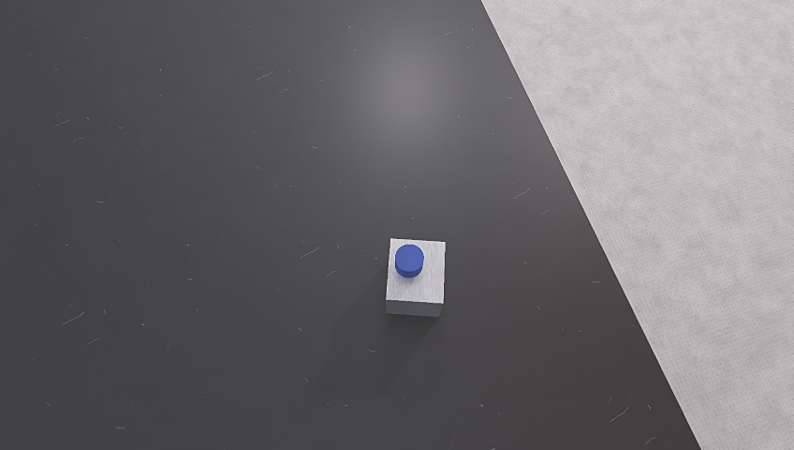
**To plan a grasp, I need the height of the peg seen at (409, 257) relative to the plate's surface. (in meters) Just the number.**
0.024

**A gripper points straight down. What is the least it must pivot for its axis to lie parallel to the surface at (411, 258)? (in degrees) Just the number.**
90

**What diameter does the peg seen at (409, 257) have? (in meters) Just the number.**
0.032

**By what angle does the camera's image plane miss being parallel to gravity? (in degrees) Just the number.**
67

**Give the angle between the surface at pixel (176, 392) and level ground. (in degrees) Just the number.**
0

